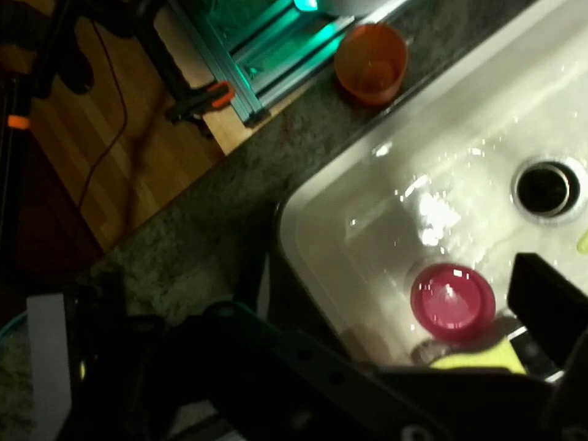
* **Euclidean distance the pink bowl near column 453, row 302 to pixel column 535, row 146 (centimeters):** 29
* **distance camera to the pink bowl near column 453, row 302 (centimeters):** 72
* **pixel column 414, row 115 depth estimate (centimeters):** 57
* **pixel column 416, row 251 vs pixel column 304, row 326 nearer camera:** pixel column 304, row 326
